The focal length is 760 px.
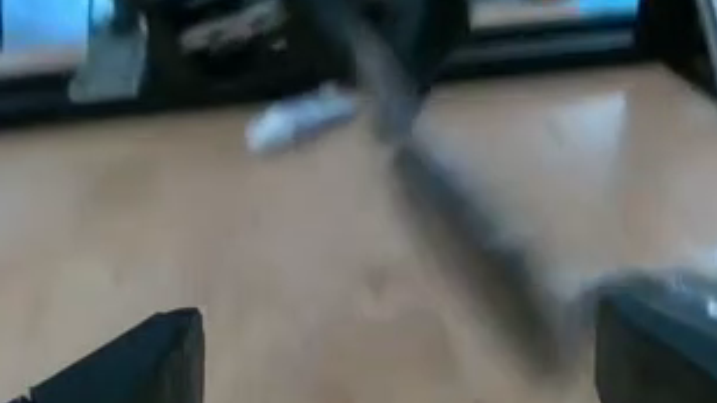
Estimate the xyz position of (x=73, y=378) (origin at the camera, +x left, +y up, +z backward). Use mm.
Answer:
(30, -19, -79)

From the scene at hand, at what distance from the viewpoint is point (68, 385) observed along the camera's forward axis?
0.08 m

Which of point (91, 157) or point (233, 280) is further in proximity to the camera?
point (91, 157)

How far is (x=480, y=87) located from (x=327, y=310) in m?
0.26

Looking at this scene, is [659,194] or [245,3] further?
[659,194]

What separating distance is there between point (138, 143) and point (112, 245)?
0.396 ft

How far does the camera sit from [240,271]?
0.38 metres

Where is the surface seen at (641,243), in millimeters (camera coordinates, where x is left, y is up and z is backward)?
(-141, -21, -383)

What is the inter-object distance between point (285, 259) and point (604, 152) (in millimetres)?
210

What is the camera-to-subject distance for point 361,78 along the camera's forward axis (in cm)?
26.8

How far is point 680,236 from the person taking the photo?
386mm

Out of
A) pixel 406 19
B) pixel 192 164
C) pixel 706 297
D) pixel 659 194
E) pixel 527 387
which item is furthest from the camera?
pixel 192 164

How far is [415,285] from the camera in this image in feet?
1.18

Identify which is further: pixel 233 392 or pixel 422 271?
pixel 422 271

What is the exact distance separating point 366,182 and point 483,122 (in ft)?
0.35

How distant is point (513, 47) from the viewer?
0.57 m

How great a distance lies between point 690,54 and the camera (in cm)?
55.7

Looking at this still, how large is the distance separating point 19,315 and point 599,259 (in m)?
0.28

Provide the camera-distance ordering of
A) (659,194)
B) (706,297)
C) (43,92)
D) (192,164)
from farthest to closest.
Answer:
(43,92) → (192,164) → (659,194) → (706,297)

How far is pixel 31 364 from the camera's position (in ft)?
1.07

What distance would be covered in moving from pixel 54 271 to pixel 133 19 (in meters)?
0.31

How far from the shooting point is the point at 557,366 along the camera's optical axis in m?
0.31

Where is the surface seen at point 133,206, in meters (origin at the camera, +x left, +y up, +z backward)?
(0.130, -0.003, -0.432)
